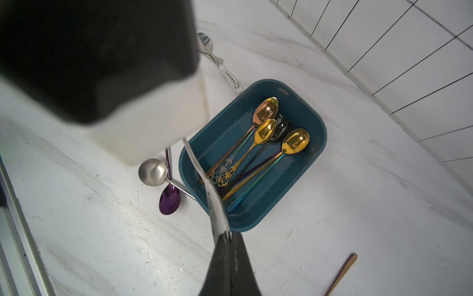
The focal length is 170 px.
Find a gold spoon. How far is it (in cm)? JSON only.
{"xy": [263, 134], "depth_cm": 33.0}
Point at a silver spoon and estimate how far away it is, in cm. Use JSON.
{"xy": [206, 45], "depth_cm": 39.1}
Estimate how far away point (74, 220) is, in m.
0.306
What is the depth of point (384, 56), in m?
0.337
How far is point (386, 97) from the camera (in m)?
0.375
